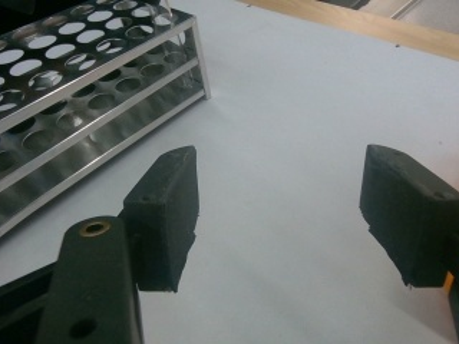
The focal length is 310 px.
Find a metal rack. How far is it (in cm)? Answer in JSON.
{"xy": [75, 82], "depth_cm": 18.3}
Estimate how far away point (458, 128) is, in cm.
24.3
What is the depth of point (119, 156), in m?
0.241
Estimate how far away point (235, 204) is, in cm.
20.8
